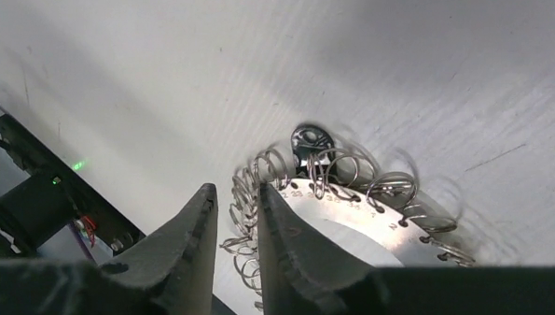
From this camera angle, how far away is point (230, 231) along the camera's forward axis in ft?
0.91

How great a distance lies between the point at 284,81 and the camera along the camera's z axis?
18.1 cm

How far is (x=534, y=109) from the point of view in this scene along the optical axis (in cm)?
13.8

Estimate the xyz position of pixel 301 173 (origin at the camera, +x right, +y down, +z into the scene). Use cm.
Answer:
(1.1, 0.7, 20.5)

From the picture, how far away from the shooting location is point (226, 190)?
253 millimetres

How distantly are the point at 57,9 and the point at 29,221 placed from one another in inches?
8.95

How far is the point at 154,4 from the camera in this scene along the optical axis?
7.59 inches

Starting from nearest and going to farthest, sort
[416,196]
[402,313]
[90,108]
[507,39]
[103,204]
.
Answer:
[402,313], [507,39], [416,196], [90,108], [103,204]

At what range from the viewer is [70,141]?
339 millimetres

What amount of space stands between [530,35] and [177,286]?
0.12 m

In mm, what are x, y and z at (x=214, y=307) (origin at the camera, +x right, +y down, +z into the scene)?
(-63, 142, 384)

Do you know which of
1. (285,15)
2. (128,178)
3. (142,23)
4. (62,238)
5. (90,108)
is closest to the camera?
(285,15)

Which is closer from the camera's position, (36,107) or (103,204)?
(36,107)

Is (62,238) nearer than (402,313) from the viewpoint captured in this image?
No

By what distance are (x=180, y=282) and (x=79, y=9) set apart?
22.0 cm

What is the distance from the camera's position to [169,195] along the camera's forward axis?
0.30 metres

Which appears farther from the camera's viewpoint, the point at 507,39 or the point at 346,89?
the point at 346,89

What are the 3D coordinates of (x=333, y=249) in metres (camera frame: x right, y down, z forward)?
(0.011, 0.019, 0.086)

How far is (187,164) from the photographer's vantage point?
10.26 inches

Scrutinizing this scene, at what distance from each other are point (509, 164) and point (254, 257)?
0.586ft

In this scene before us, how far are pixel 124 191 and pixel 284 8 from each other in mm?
241

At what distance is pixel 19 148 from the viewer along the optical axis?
39.5cm
